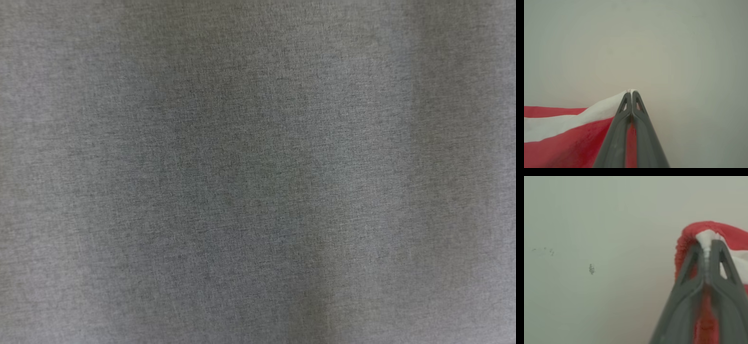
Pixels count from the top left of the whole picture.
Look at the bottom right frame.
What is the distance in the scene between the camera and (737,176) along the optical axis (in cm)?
22.8

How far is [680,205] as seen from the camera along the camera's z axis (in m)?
0.23

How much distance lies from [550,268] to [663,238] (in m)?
0.10

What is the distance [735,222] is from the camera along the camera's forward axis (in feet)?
0.82

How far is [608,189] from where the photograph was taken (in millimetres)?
212

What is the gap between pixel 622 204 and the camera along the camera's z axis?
0.22 m

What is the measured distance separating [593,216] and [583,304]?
0.274ft

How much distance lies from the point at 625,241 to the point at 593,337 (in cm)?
10.2

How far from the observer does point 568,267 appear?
9.04 inches

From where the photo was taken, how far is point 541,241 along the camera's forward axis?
8.55 inches

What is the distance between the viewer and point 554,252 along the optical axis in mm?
222

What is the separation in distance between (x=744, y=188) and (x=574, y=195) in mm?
166

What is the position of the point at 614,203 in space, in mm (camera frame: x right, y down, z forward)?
(-18, -49, 217)

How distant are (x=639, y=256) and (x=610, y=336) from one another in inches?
3.52

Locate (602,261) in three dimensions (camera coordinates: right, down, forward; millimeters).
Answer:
(-29, 1, 234)

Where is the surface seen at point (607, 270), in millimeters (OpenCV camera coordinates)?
(-25, 9, 238)

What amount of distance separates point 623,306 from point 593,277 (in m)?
0.04

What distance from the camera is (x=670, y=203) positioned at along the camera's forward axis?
0.23 m
